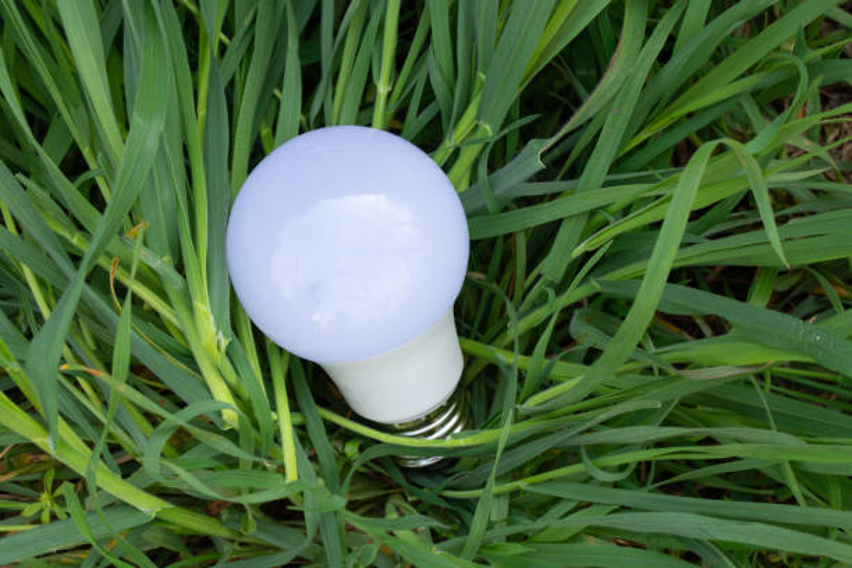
Q1. How long is the metal screw base @ (435, 428) please? Reply in plain English.
A1. I'd say 2.8 centimetres.

Q2. Quick check: the frosted glass bulb globe wider than 9 centimetres? Yes or no?
A2. No

Q3. What's the straight distance from the white plastic bulb base @ (404, 376) over to the frosted glass bulb globe @ (355, 266)? Reply in plain English.
A3. It comes to 4.9 centimetres.

